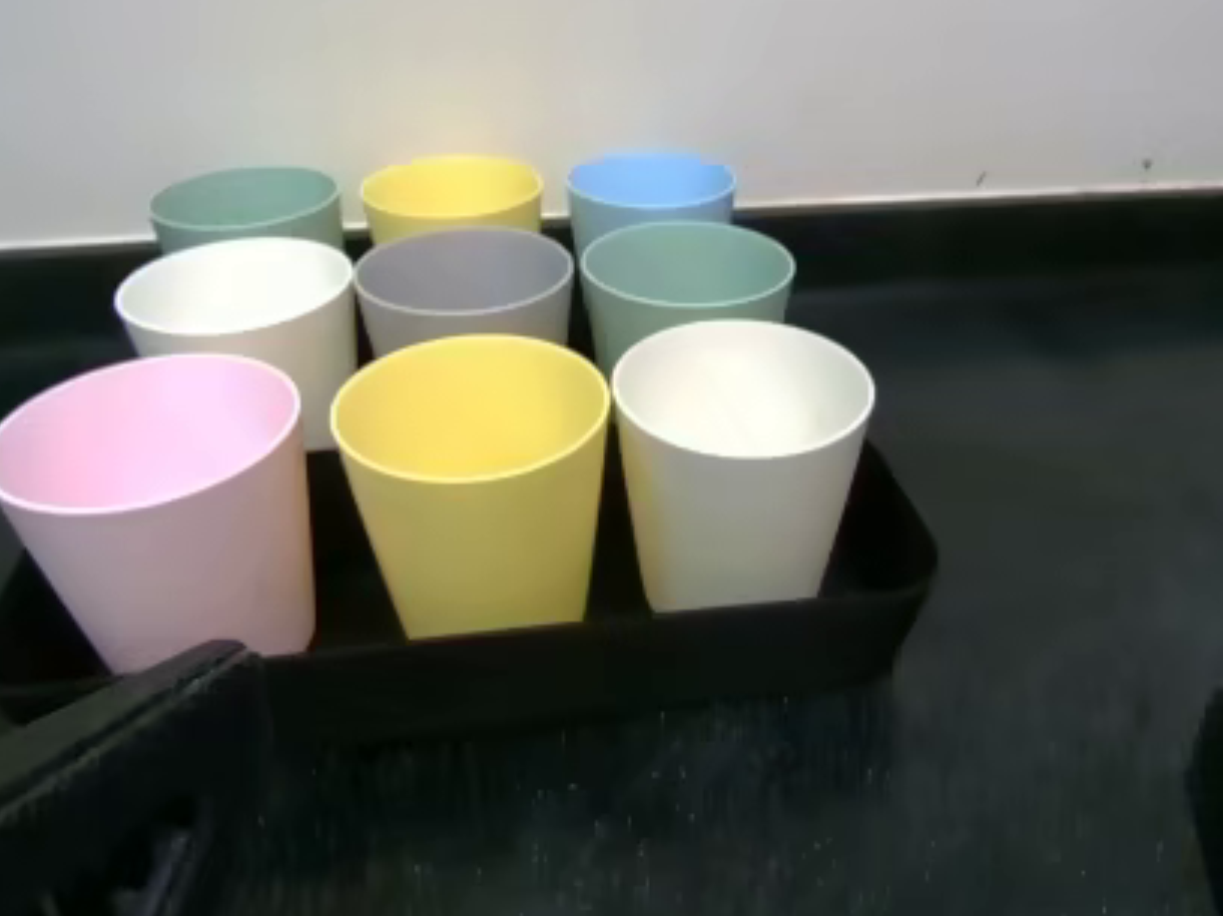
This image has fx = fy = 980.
### Ignore everything else; how wide is the yellow cup at [470, 415]? Tell me briefly.
Something like 6.1 centimetres.

### For a two-finger grasp, how wide is the white cup at [743, 397]? Tell me briefly.
Around 6.2 centimetres across.

### Between the white cup at [743, 397] and the tray at [371, 689], what's closest to the camera? Tell me briefly.
the tray

### Could you tell me how long the white cup at [743, 397] is in the real world? Tell me briefly.
Estimated 8.7 centimetres.

